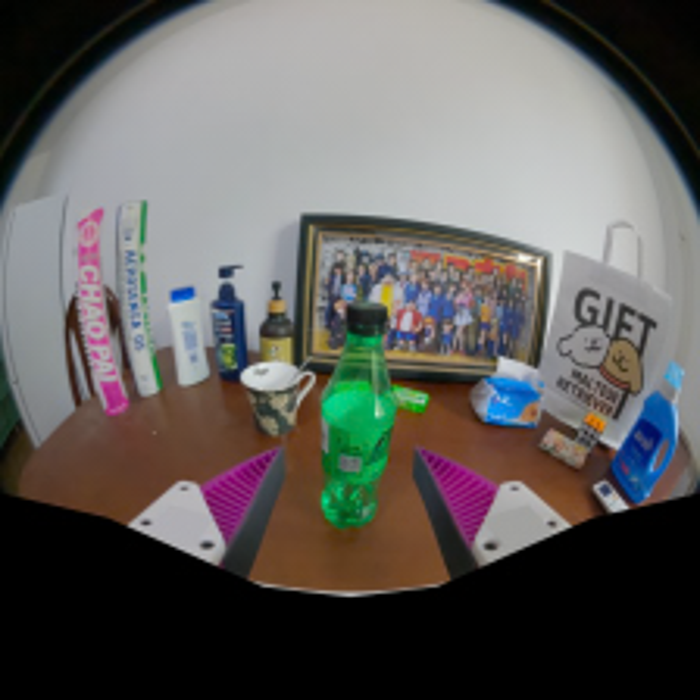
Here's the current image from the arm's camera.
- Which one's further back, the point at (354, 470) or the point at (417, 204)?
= point at (417, 204)
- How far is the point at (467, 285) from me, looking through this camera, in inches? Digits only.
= 22
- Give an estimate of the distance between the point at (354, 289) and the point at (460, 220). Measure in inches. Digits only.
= 12
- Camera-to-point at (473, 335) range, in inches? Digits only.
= 23
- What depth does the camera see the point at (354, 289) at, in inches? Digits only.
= 23
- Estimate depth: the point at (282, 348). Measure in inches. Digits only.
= 21
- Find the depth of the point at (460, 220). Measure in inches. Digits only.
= 22
